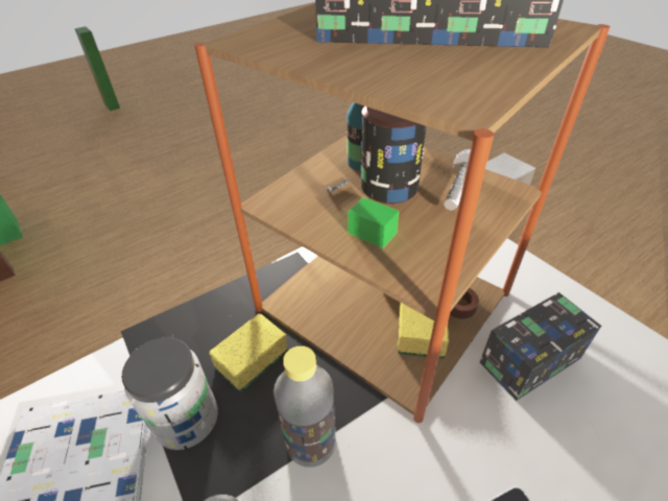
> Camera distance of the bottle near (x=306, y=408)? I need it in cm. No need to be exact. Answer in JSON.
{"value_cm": 43}
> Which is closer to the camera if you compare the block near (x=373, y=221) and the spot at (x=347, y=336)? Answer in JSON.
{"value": "block near (x=373, y=221)"}
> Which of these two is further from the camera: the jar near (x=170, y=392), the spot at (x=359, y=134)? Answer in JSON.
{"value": "spot at (x=359, y=134)"}
